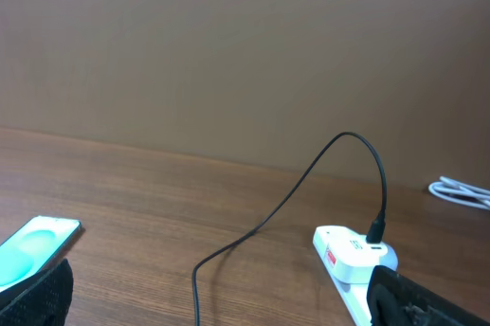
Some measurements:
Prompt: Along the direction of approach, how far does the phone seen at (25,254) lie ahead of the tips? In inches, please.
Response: 7.7 in

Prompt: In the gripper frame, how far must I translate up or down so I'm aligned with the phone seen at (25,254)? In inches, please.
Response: 6.2 in down

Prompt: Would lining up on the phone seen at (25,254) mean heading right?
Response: nope

